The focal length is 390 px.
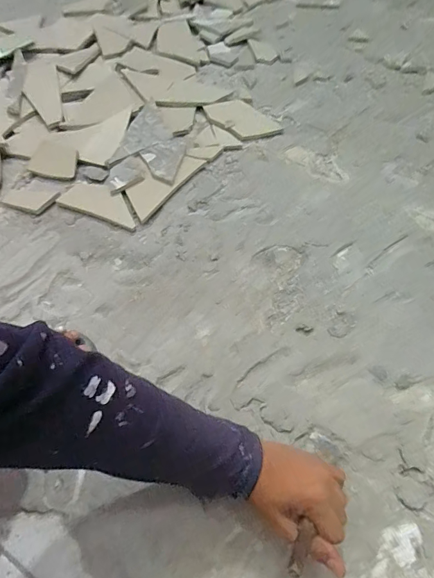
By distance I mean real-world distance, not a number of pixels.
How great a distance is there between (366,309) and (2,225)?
641 mm

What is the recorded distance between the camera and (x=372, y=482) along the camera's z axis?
1.614 feet

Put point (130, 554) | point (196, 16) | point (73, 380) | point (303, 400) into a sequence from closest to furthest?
1. point (73, 380)
2. point (130, 554)
3. point (303, 400)
4. point (196, 16)

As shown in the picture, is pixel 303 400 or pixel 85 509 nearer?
pixel 85 509

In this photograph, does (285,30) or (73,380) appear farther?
(285,30)

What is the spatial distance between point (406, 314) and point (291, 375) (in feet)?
0.712

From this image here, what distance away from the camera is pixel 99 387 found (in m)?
0.316

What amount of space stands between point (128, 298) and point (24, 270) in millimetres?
189

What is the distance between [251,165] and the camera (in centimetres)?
80.2

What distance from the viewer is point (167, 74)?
0.954 metres

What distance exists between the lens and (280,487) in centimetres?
38.7

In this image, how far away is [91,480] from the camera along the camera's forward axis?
1.583 ft

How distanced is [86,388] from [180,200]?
0.492 m

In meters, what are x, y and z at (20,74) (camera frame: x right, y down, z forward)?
(-0.451, -0.493, 0.897)

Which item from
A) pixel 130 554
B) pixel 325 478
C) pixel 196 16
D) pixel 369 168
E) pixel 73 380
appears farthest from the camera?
pixel 196 16

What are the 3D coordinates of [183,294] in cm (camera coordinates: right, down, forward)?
(-5.3, 0.9, 62.7)

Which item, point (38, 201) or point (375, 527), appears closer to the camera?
point (375, 527)

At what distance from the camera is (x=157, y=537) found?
1.491 feet

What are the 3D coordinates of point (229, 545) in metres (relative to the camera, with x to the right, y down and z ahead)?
(0.015, 0.299, 0.455)

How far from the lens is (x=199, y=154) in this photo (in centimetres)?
79.9

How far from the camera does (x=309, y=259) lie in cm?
67.3

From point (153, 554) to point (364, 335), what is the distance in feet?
1.336

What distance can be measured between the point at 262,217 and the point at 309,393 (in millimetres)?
329
